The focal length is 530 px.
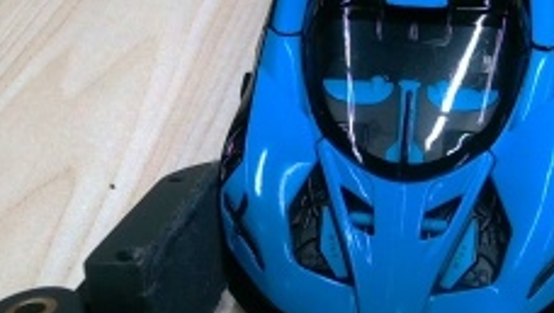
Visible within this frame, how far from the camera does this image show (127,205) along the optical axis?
5.07 inches

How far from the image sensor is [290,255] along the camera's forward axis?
8.3cm

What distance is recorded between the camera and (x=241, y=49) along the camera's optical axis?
0.14 metres

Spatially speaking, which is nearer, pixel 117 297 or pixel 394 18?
pixel 117 297

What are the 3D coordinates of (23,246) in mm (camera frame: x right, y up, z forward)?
(-57, -21, 129)

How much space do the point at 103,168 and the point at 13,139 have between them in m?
0.03

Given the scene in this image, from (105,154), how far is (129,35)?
37 mm

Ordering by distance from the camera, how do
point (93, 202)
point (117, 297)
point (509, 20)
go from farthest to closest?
point (93, 202)
point (509, 20)
point (117, 297)

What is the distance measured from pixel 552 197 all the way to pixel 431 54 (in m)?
0.03

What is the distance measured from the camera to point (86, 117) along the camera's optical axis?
0.470ft

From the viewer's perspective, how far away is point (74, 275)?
0.12 m

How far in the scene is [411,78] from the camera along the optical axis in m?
0.09

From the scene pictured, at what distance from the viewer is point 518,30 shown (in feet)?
0.28

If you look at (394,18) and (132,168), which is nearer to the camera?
(394,18)

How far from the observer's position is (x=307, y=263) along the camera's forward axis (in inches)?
3.24

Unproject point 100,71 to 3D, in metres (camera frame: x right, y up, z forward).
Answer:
(-0.046, 0.023, 0.149)

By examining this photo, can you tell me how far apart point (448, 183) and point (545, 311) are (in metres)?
0.02

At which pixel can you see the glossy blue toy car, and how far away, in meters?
(406,173), 0.082 meters
